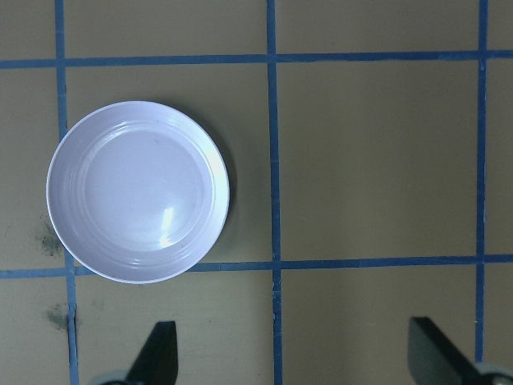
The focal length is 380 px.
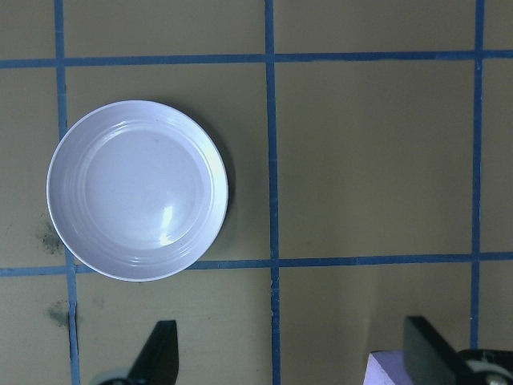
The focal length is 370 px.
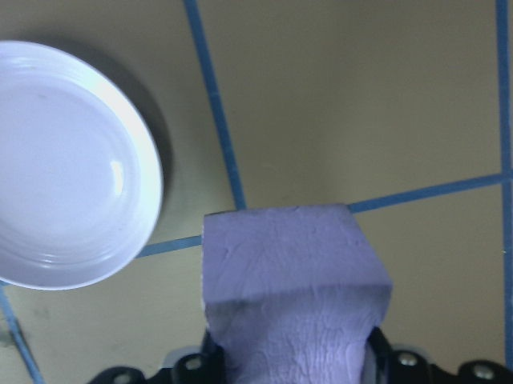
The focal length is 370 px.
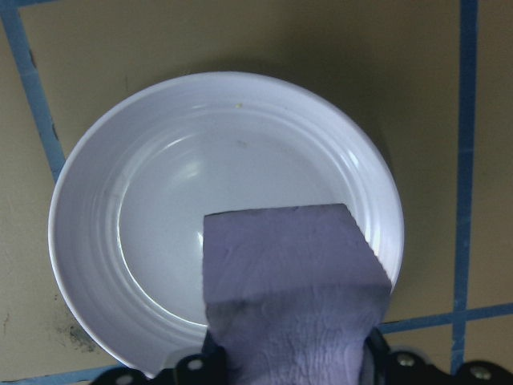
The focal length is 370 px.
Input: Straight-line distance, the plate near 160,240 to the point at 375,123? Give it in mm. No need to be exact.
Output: 148 mm
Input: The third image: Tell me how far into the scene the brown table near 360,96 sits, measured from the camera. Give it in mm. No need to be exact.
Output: 308 mm
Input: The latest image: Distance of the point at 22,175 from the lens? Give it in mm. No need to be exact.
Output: 217 mm
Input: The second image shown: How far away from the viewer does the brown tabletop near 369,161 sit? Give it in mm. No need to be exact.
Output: 435 mm
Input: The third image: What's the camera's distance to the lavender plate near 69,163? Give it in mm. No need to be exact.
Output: 313 mm
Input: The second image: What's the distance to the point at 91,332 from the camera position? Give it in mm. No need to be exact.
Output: 441 mm
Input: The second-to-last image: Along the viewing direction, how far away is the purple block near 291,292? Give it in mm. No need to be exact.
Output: 126 mm
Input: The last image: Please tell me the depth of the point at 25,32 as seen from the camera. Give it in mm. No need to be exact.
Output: 194 mm
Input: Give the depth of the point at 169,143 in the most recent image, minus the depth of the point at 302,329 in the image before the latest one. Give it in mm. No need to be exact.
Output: 83 mm
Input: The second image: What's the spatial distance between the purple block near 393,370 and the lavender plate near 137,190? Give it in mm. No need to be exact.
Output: 350 mm
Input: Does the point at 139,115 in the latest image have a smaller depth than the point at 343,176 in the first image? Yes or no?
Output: Yes
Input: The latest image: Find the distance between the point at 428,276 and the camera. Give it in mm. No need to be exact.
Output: 252 mm
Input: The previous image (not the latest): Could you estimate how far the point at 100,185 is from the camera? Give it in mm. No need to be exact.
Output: 319 mm
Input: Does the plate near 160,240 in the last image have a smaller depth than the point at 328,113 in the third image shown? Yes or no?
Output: Yes
